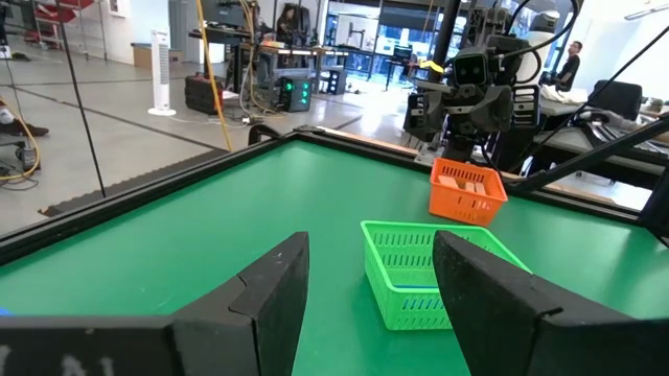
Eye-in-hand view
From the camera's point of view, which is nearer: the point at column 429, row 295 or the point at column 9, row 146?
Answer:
point at column 429, row 295
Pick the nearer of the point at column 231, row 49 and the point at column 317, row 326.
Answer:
point at column 317, row 326
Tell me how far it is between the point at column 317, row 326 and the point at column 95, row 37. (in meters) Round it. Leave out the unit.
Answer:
6.8
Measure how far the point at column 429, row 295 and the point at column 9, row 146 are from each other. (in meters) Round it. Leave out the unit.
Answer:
3.1
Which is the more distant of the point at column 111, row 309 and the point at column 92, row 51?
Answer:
point at column 92, row 51
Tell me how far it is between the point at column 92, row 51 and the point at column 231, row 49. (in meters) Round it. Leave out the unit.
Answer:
3.4
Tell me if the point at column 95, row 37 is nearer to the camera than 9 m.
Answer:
yep
